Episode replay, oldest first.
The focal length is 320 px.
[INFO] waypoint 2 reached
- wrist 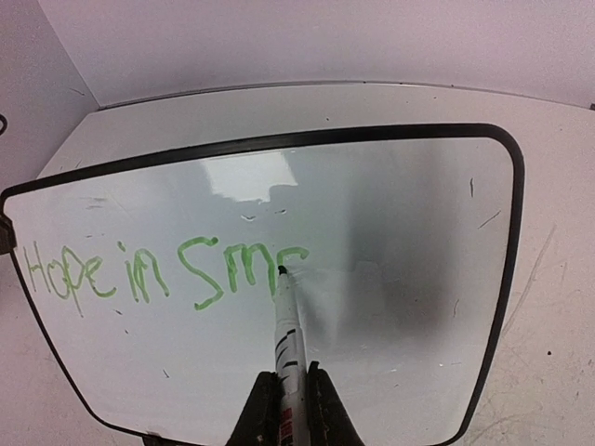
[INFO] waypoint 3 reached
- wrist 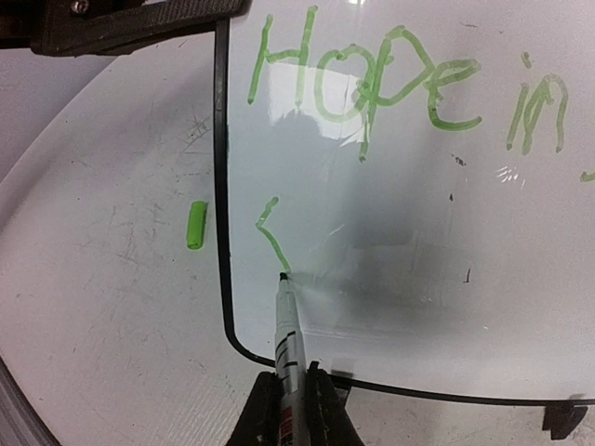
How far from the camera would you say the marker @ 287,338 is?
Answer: The depth is 0.105 m.
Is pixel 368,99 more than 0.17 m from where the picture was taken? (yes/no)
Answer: No
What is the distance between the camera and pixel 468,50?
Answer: Around 0.084 m.
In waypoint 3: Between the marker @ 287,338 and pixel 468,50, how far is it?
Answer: Roughly 0.115 m in a straight line.
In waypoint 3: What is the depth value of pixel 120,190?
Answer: Pixel 120,190 sits about 0.309 m away.
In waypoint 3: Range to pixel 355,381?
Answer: About 0.159 m from the camera.
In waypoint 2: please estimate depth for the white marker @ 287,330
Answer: The white marker @ 287,330 sits about 0.110 m away.
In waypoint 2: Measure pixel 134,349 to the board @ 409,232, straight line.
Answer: My estimate is 0.164 m.
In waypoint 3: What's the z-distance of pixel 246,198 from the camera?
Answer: Estimated at 0.131 m.
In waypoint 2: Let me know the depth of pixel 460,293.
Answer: Approximately 0.128 m.
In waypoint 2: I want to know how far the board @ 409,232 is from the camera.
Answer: Depth: 0.123 m.
